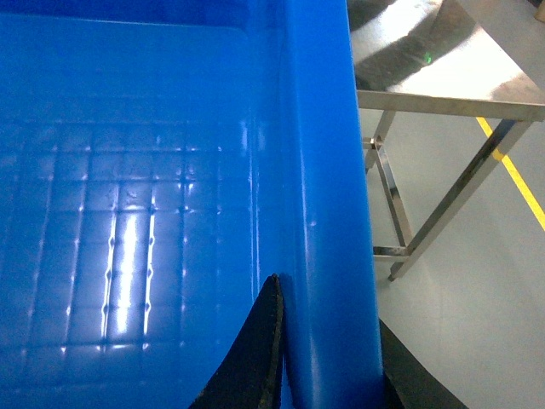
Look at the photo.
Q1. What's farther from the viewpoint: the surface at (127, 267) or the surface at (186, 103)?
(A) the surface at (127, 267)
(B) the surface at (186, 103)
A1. B

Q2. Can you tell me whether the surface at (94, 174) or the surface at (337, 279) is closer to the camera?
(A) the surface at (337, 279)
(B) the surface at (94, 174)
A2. A

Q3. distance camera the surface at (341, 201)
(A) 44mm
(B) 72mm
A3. B

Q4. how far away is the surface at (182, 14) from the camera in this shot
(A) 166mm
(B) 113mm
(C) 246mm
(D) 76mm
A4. C

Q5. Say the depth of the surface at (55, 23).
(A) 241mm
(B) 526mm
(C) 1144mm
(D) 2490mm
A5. A

